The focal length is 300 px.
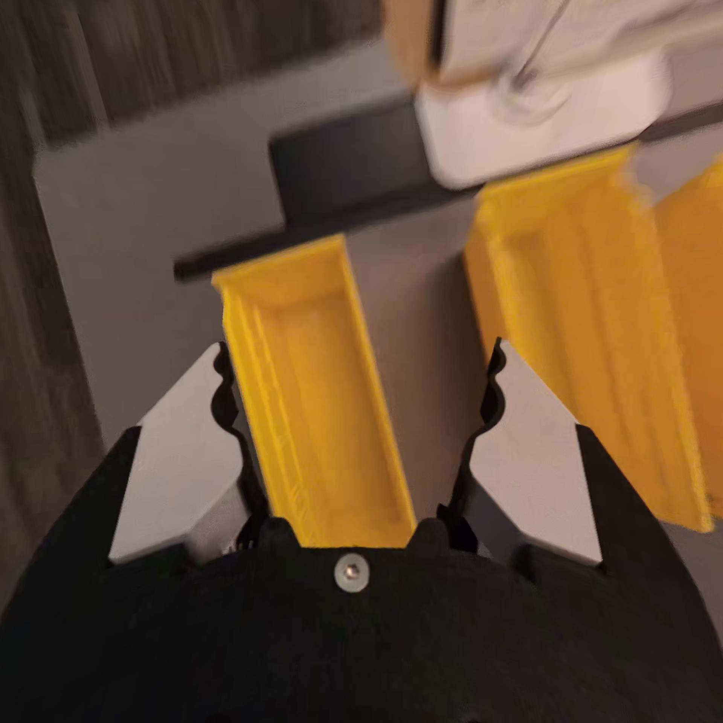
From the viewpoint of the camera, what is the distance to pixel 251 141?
33.1cm

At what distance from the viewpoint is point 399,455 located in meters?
0.333

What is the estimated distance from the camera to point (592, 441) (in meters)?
0.078

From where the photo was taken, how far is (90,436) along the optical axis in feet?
3.702

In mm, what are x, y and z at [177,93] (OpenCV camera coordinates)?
(-643, -937, 1062)

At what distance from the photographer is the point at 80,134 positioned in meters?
1.095

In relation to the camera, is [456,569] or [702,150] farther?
[702,150]

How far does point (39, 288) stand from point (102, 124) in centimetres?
63.9

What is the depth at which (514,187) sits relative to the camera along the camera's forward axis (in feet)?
0.720

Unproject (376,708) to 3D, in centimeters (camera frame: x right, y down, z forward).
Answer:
(0.2, 4.3, 3.8)

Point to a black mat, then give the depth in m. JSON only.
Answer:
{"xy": [352, 176], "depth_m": 0.326}

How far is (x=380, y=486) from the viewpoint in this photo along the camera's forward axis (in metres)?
0.334

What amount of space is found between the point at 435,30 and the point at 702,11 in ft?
0.508

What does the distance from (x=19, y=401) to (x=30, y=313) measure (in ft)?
1.095

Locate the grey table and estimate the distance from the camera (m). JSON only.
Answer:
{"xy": [137, 234], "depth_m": 0.343}

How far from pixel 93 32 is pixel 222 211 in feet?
4.844

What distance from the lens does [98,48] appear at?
1077mm

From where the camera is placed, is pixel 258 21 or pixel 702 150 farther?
pixel 258 21

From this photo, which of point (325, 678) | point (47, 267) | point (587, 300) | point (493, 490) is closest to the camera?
point (325, 678)

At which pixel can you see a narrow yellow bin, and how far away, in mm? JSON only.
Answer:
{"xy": [321, 391], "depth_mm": 336}
